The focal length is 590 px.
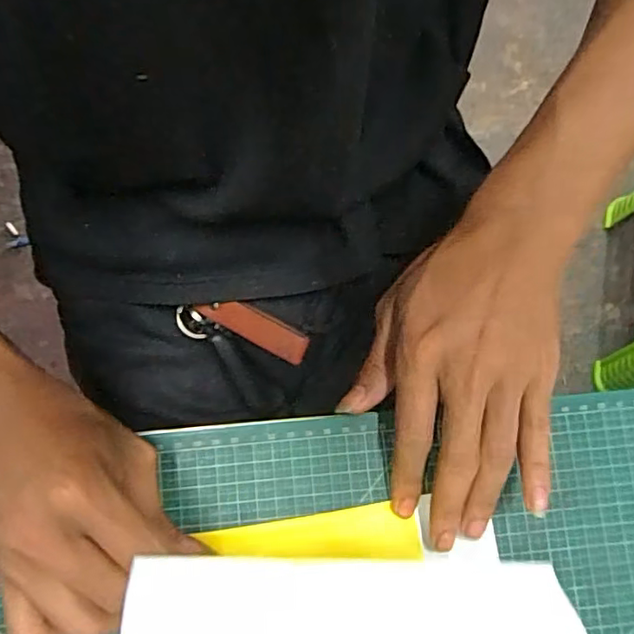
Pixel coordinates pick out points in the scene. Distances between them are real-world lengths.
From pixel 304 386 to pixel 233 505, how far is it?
0.488 feet

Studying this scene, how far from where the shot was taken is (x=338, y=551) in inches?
11.45

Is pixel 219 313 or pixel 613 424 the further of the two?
pixel 219 313

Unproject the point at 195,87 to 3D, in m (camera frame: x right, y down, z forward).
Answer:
(-0.074, -0.139, 0.384)

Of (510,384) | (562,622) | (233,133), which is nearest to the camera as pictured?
(562,622)

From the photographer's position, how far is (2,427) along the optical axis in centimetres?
25.6

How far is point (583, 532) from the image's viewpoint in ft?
0.96

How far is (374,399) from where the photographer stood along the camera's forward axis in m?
0.30

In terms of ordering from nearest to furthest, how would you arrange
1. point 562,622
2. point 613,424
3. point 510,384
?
point 562,622 < point 510,384 < point 613,424

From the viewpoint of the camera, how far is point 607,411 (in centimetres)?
31.1

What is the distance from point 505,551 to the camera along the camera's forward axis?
11.46 inches

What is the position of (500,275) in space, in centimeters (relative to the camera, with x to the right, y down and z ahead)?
(9.0, -1.9, 29.1)

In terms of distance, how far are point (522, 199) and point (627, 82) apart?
0.248ft

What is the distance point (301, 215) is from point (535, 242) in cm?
15.3

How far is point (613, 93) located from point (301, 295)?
0.21 meters

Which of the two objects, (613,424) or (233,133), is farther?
(233,133)

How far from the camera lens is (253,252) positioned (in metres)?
0.39

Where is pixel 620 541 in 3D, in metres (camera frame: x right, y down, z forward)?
(0.158, 0.117, 0.291)

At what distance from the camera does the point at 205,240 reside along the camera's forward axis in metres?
0.39

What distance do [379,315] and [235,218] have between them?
5.17 inches

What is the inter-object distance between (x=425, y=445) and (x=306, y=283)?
14.9 cm

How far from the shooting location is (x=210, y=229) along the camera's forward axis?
39.3 centimetres

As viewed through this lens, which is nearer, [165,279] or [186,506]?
[186,506]
